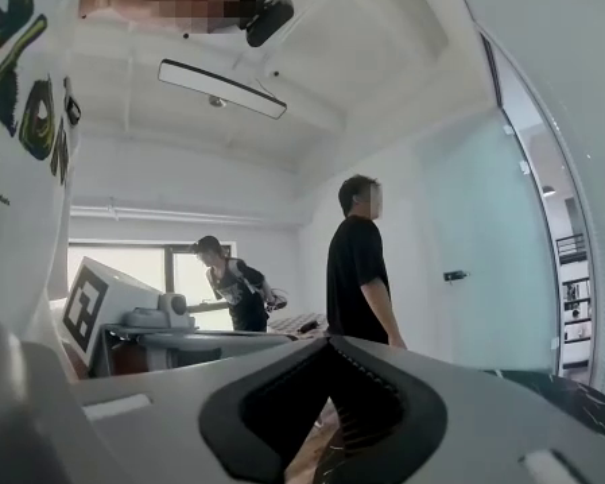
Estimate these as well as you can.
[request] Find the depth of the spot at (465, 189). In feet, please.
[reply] 4.8 feet
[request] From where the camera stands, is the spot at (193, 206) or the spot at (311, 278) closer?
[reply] the spot at (193, 206)
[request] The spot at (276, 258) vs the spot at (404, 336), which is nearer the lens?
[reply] the spot at (404, 336)
